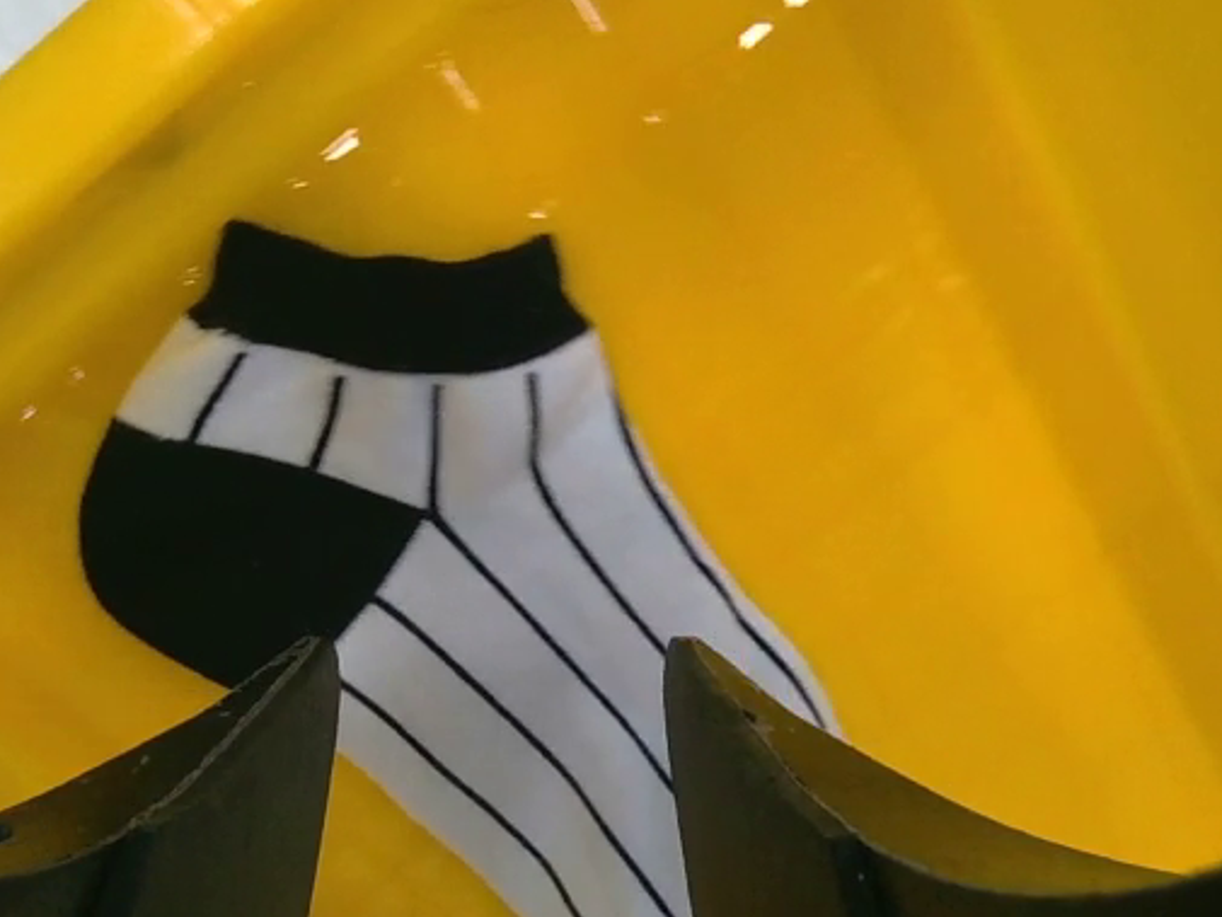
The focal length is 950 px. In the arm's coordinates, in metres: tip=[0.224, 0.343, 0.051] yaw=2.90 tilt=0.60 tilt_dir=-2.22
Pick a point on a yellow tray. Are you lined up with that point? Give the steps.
Yellow tray: pixel (959, 318)
Where the gripper would land, going straight down: (465, 612)
Gap right in the picture ≈ 0.099 m
Gap up in the picture ≈ 0.051 m
Picture right, in the arm's axes = (cos(yaw), sin(yaw)) = (cos(2.90), sin(2.90)) = (-0.971, 0.239)
Picture up, in the arm's axes = (-sin(yaw), cos(yaw)) = (-0.239, -0.971)
Move = gap right × picture right + gap up × picture up = 0.099 × (-0.971, 0.239) + 0.051 × (-0.239, -0.971) = (-0.108, -0.026) m
Target = tip + move = (0.224, 0.343) + (-0.108, -0.026) = (0.116, 0.317) m
Distance to move = √((-0.108)² + (-0.026)²) = 0.111 m
Lined up (within 0.02 m)? 0.111 ≥ 0.02, so no
